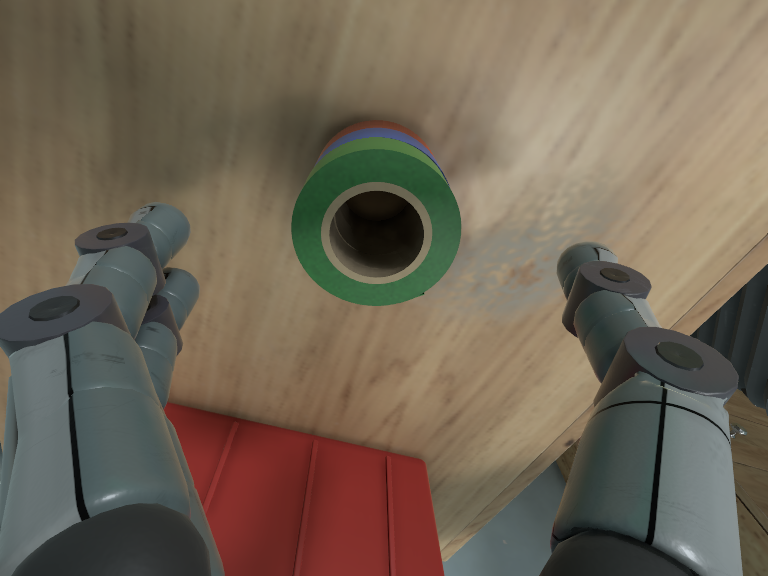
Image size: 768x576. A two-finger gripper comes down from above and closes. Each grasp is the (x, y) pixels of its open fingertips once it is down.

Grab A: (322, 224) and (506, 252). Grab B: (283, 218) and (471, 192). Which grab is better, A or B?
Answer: B

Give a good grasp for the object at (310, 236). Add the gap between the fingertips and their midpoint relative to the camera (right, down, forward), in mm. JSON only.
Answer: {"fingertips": [[280, 209], [472, 203]], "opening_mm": 83, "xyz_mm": [-3, -35, 163]}

